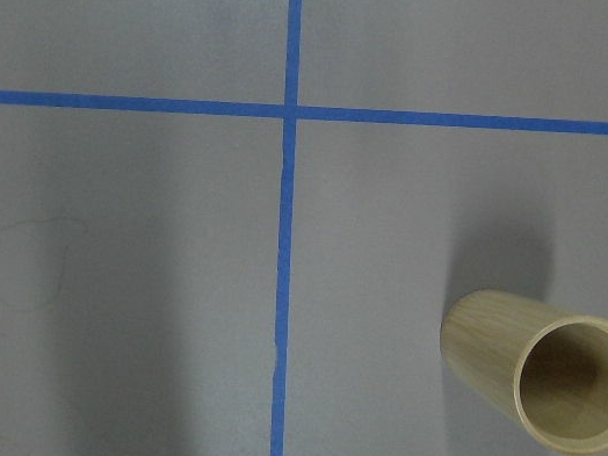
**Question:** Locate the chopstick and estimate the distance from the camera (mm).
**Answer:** I can't answer that: there isn't a chopstick in the photo.

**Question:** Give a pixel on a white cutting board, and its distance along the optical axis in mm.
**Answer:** I can't tell, because I don't see any white cutting board.

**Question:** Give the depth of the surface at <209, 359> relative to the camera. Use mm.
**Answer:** 412mm

